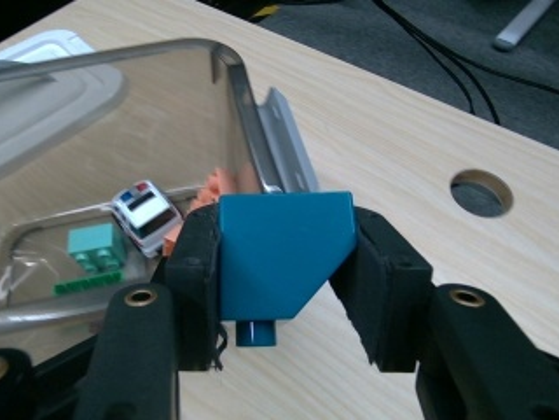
(1) At what distance from the camera does the bin at pixel (x=229, y=79) appear? [inches]
Solution: Roughly 8.5 inches
(2) I'd like the distance from the camera to the blue block at pixel (x=282, y=254). [inches]
Solution: Roughly 3.5 inches
(3) Tell me the distance between the camera and the green brick at pixel (x=96, y=245). [inches]
Solution: Roughly 10.1 inches
(4) The spot at (x=233, y=293) or the toy police car at pixel (x=145, y=210): which one is nearer the camera?
Solution: The spot at (x=233, y=293)
